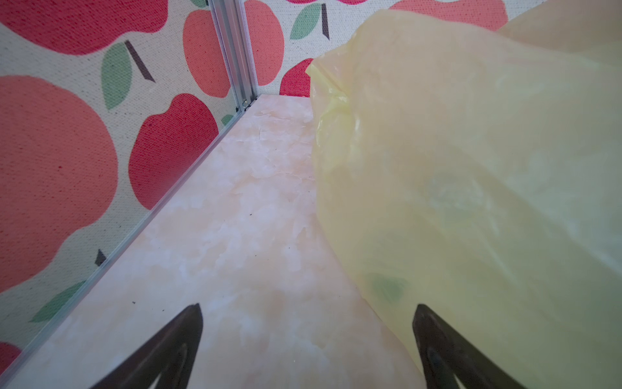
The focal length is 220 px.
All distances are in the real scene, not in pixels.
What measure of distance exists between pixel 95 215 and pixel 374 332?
0.296m

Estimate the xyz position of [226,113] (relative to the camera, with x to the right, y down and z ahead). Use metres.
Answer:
(-0.159, -0.143, 0.434)

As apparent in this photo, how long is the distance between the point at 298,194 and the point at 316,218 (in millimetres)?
38

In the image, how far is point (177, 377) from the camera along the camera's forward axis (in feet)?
0.257

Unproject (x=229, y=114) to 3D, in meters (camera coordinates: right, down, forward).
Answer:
(-0.157, -0.143, 0.444)

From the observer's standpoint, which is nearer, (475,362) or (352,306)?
(475,362)

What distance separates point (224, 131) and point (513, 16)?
475 millimetres

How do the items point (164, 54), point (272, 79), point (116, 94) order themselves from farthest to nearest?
point (272, 79) > point (164, 54) > point (116, 94)

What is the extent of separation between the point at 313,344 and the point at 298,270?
52 millimetres

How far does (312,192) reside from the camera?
0.243 m

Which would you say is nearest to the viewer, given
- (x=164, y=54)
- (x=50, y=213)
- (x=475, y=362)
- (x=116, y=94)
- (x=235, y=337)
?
(x=475, y=362)

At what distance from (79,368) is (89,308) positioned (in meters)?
0.040

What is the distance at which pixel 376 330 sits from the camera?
15.3cm

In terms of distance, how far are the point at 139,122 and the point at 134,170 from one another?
5.6 centimetres

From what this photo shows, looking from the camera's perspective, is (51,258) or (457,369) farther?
(51,258)

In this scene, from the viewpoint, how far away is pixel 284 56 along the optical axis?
0.407 meters

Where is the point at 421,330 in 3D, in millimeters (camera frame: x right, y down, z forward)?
(47, 53, 88)

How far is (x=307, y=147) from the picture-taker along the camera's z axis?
30.0 centimetres

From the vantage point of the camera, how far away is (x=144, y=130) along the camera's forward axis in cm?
27.6

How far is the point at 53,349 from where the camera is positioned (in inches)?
6.09

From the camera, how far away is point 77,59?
0.202 m

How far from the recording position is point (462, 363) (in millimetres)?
65

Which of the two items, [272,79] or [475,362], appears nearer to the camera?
[475,362]
